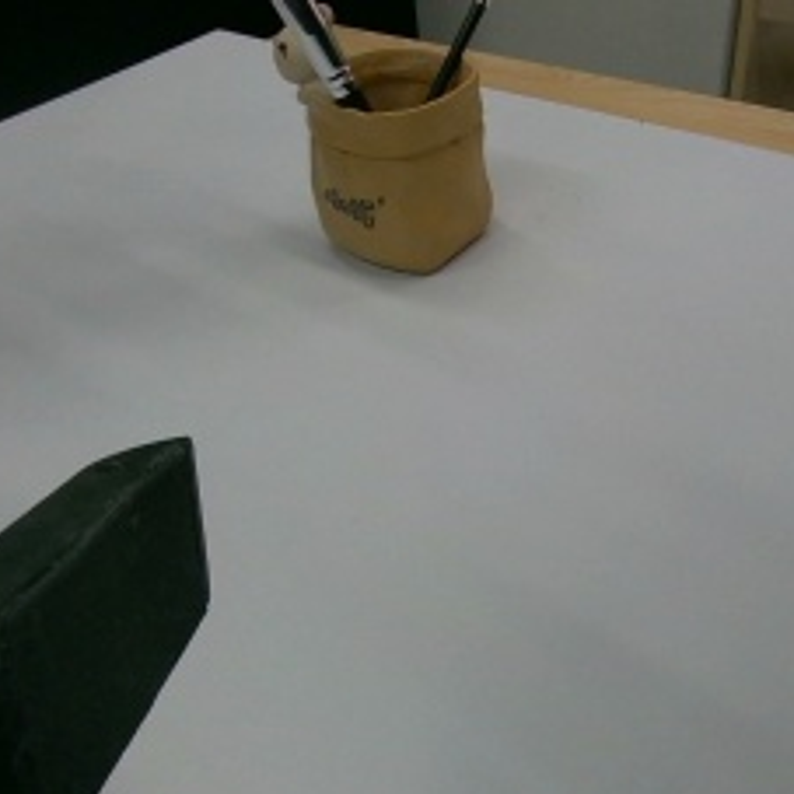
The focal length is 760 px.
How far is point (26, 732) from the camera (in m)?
0.06
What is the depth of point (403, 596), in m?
0.23
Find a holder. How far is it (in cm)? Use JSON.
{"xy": [397, 166], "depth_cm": 31.4}
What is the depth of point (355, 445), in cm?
27.7
